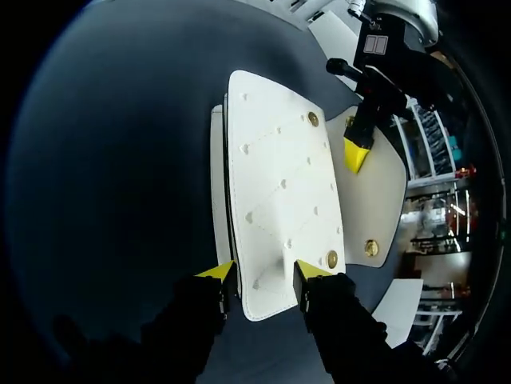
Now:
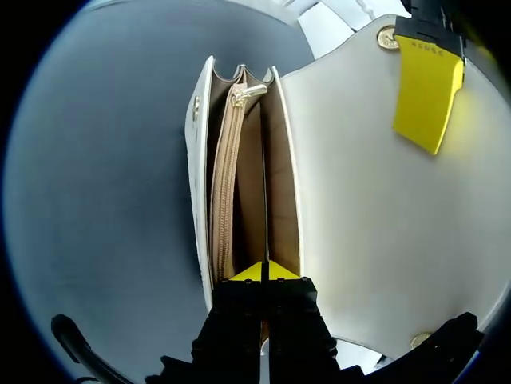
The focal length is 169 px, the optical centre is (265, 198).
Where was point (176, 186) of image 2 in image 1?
hidden
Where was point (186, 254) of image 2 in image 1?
hidden
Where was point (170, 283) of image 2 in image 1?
hidden
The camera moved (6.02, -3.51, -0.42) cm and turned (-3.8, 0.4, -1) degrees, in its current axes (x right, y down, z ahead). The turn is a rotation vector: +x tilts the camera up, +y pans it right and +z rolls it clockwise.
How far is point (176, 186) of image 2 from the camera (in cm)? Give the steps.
Same point in image 1: hidden, so can't triangulate
Depth by eye ≈ 16.4 cm
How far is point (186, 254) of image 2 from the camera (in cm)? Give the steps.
Same point in image 1: hidden, so can't triangulate
Depth by eye ≈ 16.5 cm
